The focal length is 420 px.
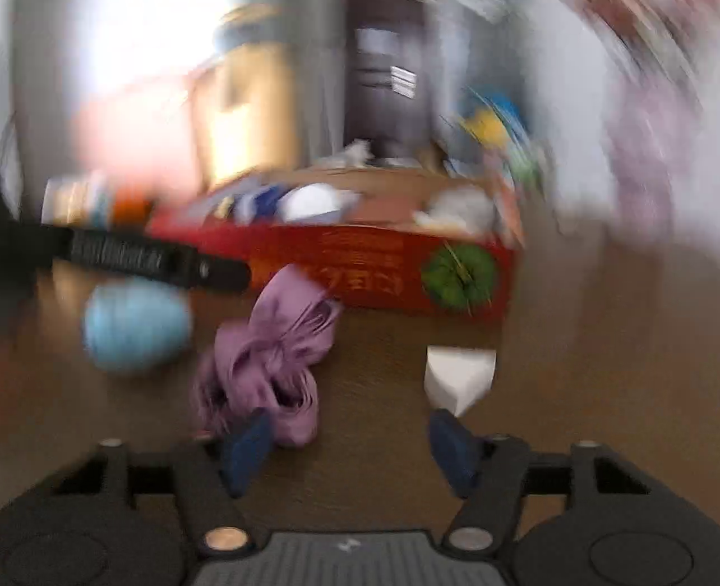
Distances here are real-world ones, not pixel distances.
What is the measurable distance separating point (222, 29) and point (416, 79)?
4419 mm

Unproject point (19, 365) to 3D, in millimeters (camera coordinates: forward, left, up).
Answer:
(280, 307, -60)

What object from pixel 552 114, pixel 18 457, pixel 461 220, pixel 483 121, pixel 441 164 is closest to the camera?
pixel 18 457

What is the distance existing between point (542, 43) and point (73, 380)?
8.492 feet

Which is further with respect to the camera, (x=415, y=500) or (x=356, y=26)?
(x=356, y=26)

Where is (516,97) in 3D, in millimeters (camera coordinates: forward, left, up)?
(2663, -1139, 1441)

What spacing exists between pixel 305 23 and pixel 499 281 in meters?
4.38

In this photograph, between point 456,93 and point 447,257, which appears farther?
point 456,93

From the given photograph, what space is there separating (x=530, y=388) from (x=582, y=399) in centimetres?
3.6

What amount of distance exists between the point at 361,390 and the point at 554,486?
0.18 m

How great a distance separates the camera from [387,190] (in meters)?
0.51

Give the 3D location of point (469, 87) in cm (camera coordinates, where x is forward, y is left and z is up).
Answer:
(272.6, -80.4, 151.5)

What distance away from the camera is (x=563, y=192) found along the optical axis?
170.4cm

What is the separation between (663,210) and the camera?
0.47 meters

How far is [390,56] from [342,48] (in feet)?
1.88

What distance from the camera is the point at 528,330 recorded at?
0.980 ft

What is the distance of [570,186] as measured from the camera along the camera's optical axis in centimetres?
161.1

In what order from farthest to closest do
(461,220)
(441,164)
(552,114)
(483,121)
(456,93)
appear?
(441,164) > (456,93) > (483,121) > (552,114) > (461,220)

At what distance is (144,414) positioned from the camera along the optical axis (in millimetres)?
233

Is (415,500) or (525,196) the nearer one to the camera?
(415,500)

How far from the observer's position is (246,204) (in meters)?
0.45

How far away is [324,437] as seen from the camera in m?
0.22

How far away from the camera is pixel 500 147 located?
219.2 cm
